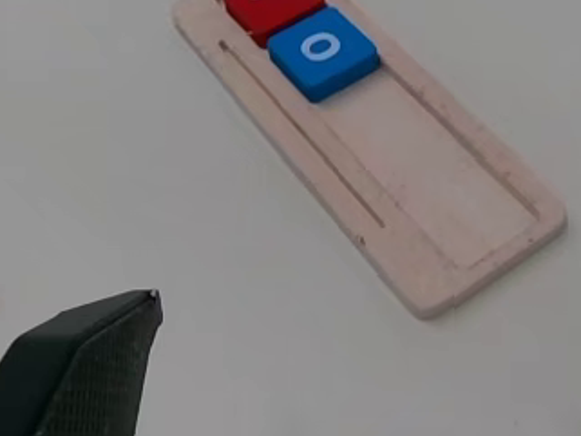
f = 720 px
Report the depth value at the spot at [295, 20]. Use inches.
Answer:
The spot at [295, 20] sits about 10.7 in away.
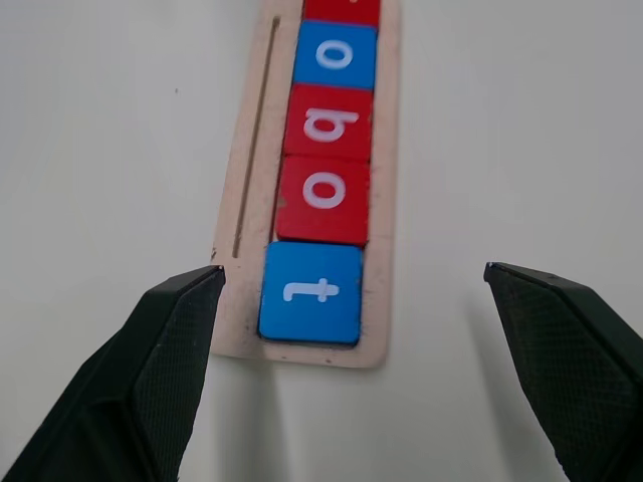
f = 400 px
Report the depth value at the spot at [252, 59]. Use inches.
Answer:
The spot at [252, 59] sits about 6.7 in away.
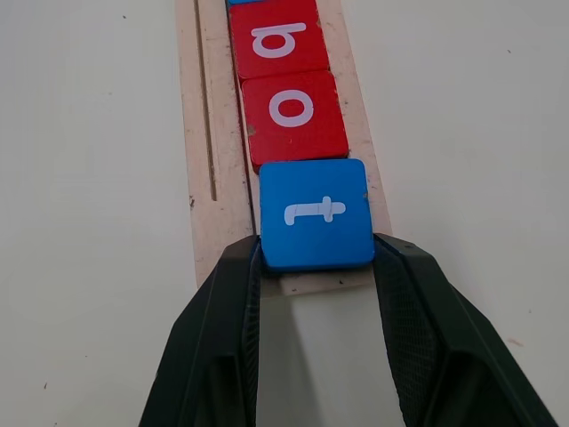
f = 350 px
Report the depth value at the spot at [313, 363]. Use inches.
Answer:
The spot at [313, 363] sits about 4.0 in away.
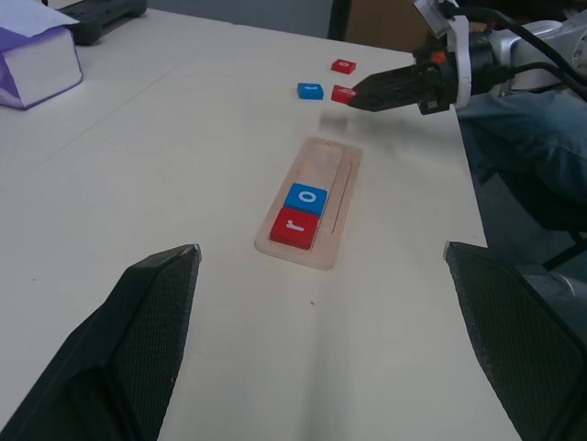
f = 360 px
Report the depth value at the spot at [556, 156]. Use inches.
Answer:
The spot at [556, 156] sits about 30.0 in away.
